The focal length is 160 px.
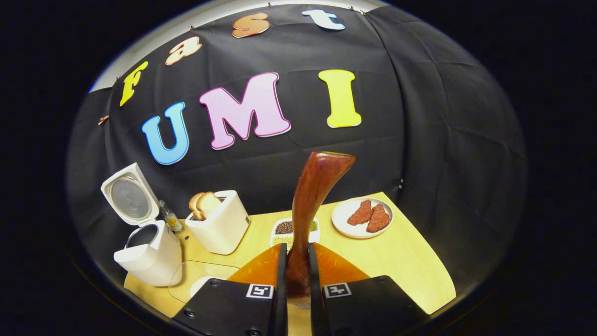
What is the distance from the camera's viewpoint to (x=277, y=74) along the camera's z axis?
54.1 cm

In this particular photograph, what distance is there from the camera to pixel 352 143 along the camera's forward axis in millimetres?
652

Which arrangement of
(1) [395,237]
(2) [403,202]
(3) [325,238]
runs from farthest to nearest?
(2) [403,202] → (3) [325,238] → (1) [395,237]

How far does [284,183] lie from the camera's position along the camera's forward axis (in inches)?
26.94

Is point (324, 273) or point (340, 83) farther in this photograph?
point (340, 83)

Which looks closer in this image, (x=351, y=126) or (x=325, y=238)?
(x=325, y=238)

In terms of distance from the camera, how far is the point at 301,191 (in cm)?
10.3

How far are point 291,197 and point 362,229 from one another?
378mm

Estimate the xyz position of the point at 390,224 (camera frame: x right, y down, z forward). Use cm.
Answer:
(26.5, 17.9, 36.5)

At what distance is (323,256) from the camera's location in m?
0.104

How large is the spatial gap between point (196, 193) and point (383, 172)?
0.955 meters

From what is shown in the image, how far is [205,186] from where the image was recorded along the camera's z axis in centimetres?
65.5

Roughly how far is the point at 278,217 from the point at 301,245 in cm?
48.9

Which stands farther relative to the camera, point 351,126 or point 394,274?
point 351,126

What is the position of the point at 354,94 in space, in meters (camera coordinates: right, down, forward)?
(0.245, -0.365, 0.584)

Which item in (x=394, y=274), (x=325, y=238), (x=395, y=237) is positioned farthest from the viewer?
(x=325, y=238)

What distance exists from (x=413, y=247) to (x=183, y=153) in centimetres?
95.9

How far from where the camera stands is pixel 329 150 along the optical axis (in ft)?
2.146

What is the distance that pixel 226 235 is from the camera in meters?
0.403

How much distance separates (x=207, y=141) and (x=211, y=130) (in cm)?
6.0

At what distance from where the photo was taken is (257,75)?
21.09 inches

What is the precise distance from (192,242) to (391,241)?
71.4 cm

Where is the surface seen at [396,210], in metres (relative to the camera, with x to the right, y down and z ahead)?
(0.338, 0.159, 0.443)
